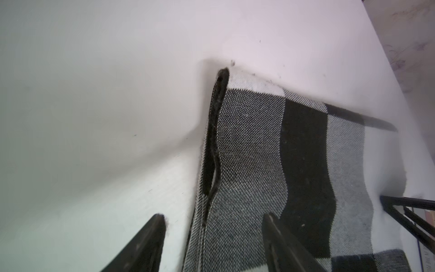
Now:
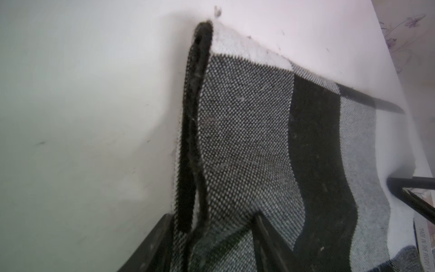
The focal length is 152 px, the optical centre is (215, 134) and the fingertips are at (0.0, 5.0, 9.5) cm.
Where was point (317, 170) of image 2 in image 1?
[303, 168]
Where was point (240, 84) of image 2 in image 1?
[245, 105]
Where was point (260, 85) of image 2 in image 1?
[259, 106]
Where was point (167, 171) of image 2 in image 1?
[197, 157]
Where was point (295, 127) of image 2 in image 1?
[285, 135]
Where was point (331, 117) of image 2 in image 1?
[318, 130]
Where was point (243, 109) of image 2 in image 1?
[247, 121]
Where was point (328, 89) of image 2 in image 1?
[316, 109]
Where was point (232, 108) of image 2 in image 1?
[239, 121]
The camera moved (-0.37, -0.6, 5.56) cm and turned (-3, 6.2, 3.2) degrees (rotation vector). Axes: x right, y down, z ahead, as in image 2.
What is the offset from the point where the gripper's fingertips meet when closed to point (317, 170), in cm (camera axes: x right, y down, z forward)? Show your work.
In image 1: (303, 168)
Lens distortion: small
With the camera's turn undone = (303, 168) rotated by (3, -6.2, -3.2) degrees = (283, 154)
Disparity in x = 283 - 317 = -34 px
Pixels from centre = 283 - 215 = 68 px
Depth = (focal length * move right - pixels from centre * move ahead) / disparity = (152 * (-0.37) - 68 * 5.56) / (-34) = (-56.24 - 378.08) / (-34) = -434.32 / (-34) = 12.8 cm
Right of the camera = (x - centre x) * depth / focal length = (317 - 215) * 12.8 / 152 = 8.6 cm
Down from the camera = (y - centre y) * depth / focal length = (170 - 134) * 12.8 / 152 = 3.0 cm
Offset = (right, down, depth) - fingertips = (8.6, 3.0, 12.8) - (0.0, 5.0, 9.5) = (8.6, -2.0, 3.3) cm
Between the fingers? no
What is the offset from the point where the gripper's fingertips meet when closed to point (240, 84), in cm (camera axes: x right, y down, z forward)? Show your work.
In image 1: (245, 105)
Lens distortion: small
With the camera's turn undone = (245, 105) rotated by (3, -6.2, -3.2) degrees = (227, 96)
Disparity in x = 227 - 240 = -13 px
Pixels from centre = 227 - 215 = 12 px
Depth = (focal length * move right - pixels from centre * move ahead) / disparity = (152 * (-0.37) - 12 * 5.56) / (-13) = (-56.24 - 66.72) / (-13) = -122.96 / (-13) = 9.5 cm
Right of the camera: about 1.5 cm
Down from the camera: about -2.9 cm
Offset = (right, down, depth) - fingertips = (1.5, -2.9, 9.5) - (0.0, 5.0, 9.5) = (1.5, -7.9, 0.0) cm
Between the fingers? no
